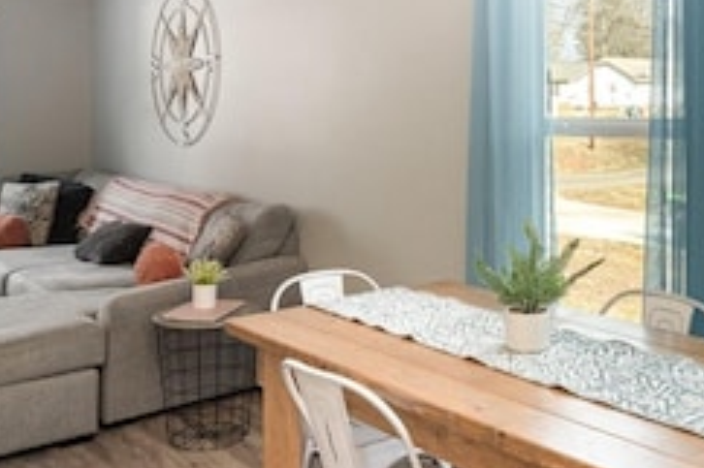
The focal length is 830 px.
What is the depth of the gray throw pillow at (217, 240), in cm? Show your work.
Edges: (227, 208), (200, 260)
True size ~ 30.2 cm
Size in pixels = sqrt((227 - 200)**2 + (260 - 208)**2) = 59 px
Depth = focal length * true size / size in pixels = 830 * 30.2 / 59 = 424.8 cm
